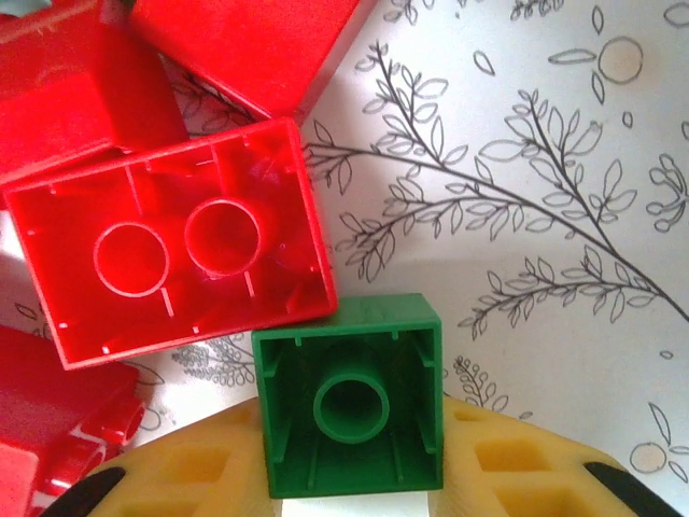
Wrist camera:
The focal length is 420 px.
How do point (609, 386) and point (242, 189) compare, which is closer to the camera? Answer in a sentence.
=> Depth-wise, of point (609, 386) and point (242, 189), the nearer is point (242, 189).
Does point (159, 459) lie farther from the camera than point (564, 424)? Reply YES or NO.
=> NO
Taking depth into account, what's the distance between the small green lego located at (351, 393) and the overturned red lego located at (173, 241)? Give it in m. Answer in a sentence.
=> The small green lego located at (351, 393) and the overturned red lego located at (173, 241) are 0.045 m apart.
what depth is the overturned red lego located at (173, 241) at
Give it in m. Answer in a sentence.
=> The camera is separated from the overturned red lego located at (173, 241) by 0.069 m.
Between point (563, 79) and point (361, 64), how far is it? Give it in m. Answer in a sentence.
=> The vector from point (361, 64) to point (563, 79) has a length of 0.041 m.
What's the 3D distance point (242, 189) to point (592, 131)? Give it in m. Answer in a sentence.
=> In the real scene, point (242, 189) and point (592, 131) are separated by 0.072 m, point to point.
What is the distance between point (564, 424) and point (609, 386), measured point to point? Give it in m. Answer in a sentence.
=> The Euclidean distance from point (564, 424) to point (609, 386) measures 0.014 m.
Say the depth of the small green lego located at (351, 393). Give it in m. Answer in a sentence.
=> Seen from the camera, the small green lego located at (351, 393) lies at a depth of 0.085 m.
